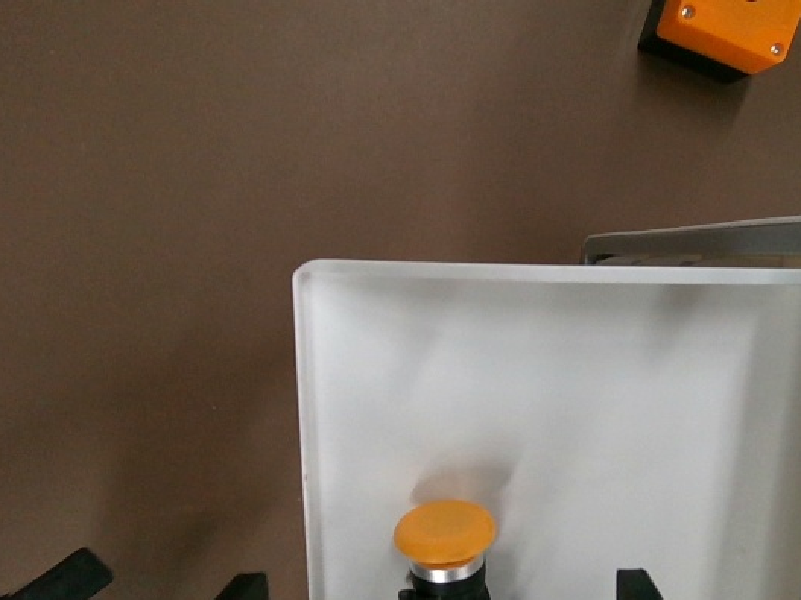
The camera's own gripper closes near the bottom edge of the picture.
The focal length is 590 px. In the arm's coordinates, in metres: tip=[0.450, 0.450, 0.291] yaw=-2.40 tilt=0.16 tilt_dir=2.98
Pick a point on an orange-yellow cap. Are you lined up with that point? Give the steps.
Orange-yellow cap: at (443, 532)
Where the gripper would land: (434, 469)
Offset right in the picture: about 0.002 m
Offset up in the picture: about -0.017 m
Picture right, in the arm's axes = (cos(yaw), sin(yaw)) = (cos(-2.40), sin(-2.40)) = (-0.737, -0.675)
Picture up, in the arm's axes = (-sin(yaw), cos(yaw)) = (0.675, -0.737)
Move = offset right * picture right + offset up * picture up = 0.002 * (-0.737, -0.675) + (-0.017) * (0.675, -0.737) = (-0.013, 0.011) m
New position = tip + move = (0.450, 0.450) + (-0.013, 0.011) = (0.437, 0.461) m
Length of the move = sqrt((-0.013)^2 + 0.011^2) = 0.017 m
Lined up (within 0.02 m)? 0.017 < 0.02, so yes
